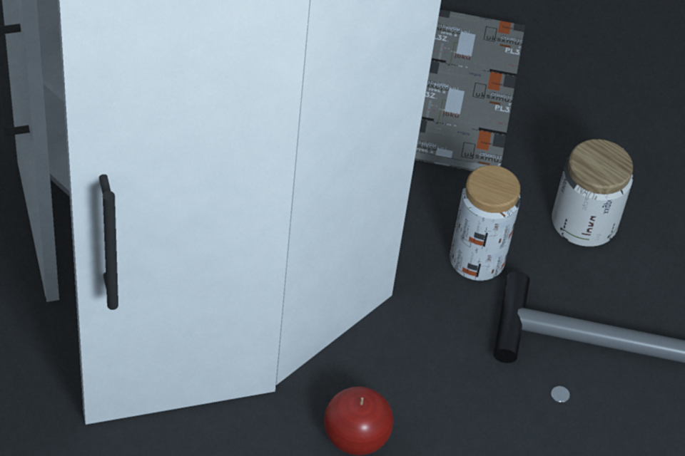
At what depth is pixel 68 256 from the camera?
2113 mm

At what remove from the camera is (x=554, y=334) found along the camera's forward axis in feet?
6.827

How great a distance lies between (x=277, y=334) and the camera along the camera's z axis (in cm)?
193.1

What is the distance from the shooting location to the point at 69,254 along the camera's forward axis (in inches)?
83.25

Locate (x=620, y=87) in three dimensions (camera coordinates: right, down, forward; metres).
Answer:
(0.350, -0.177, 2.340)

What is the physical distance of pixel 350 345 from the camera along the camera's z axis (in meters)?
2.067

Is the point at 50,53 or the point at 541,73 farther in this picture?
the point at 541,73

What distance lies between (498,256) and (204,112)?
0.577 m

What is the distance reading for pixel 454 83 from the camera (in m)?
2.300

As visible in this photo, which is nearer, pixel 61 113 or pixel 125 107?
pixel 125 107

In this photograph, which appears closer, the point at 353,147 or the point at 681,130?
the point at 353,147

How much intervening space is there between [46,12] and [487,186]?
1.702 ft

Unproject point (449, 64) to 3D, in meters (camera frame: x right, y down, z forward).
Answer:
(0.133, -0.205, 2.320)

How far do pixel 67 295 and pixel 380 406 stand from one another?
38.9 cm

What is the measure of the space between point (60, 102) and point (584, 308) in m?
0.650

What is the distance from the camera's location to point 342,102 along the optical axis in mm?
1722

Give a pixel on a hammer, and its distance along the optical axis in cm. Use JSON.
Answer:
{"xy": [569, 328], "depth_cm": 207.5}

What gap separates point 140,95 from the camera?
158.6 cm
